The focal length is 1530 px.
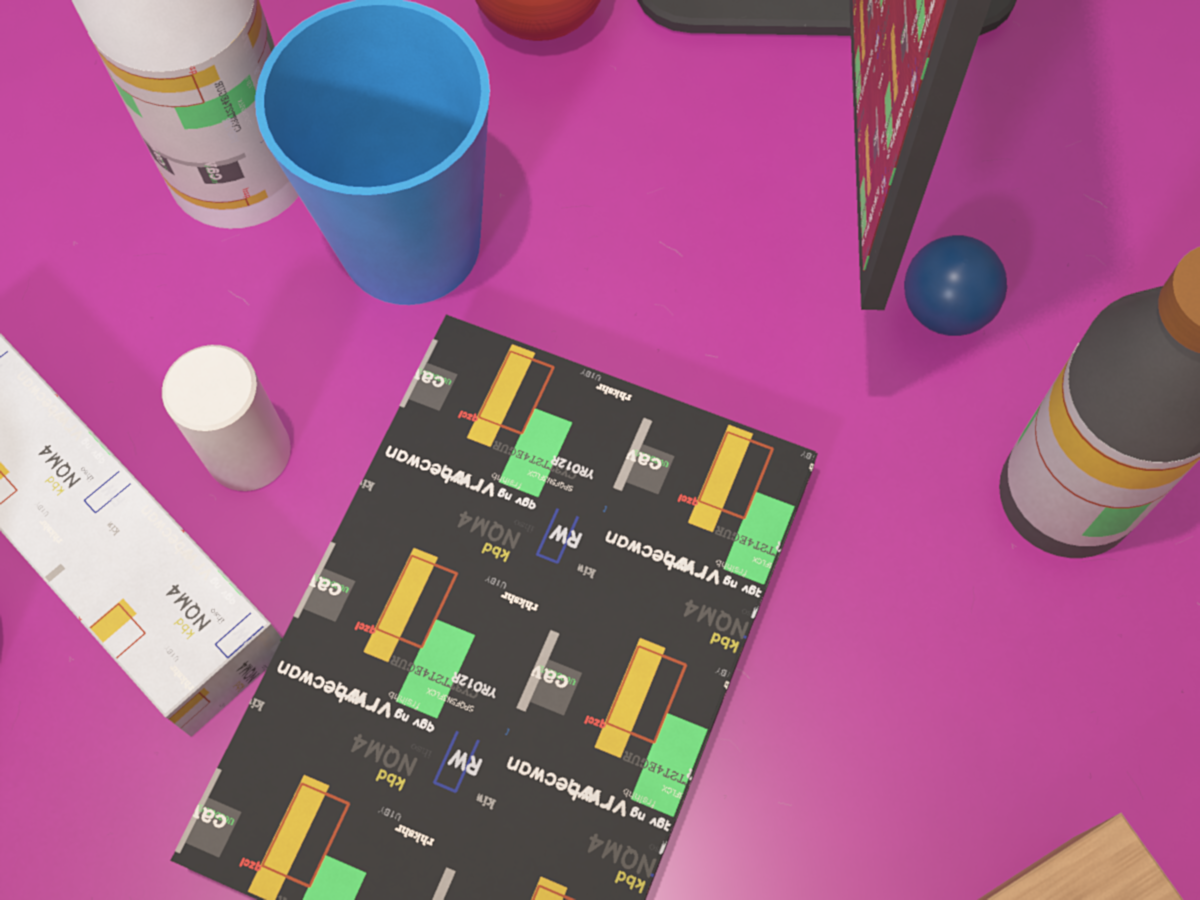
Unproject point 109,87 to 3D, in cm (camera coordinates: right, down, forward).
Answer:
(-21.5, -15.9, 66.9)

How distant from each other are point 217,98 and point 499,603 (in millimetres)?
212

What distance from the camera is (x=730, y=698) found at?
56.4cm

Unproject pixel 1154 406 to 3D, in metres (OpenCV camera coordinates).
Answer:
(0.169, -0.013, 0.467)

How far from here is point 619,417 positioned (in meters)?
0.581

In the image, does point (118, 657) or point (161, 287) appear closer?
point (118, 657)

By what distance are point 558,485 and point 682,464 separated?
47mm

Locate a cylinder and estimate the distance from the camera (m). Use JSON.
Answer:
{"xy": [227, 417], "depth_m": 0.540}

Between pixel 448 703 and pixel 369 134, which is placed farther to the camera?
pixel 369 134

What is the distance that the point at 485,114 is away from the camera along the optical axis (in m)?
0.536

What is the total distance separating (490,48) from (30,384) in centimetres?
24.6

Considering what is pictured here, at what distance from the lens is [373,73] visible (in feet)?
1.917

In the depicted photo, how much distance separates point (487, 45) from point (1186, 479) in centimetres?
34.6

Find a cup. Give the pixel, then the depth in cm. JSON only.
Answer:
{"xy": [384, 129], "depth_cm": 61.2}

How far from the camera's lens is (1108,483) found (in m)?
0.513

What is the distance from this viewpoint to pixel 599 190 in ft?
2.120

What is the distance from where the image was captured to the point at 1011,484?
0.575 metres

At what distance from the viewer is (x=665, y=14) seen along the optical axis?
668mm

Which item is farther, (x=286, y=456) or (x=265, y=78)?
(x=286, y=456)
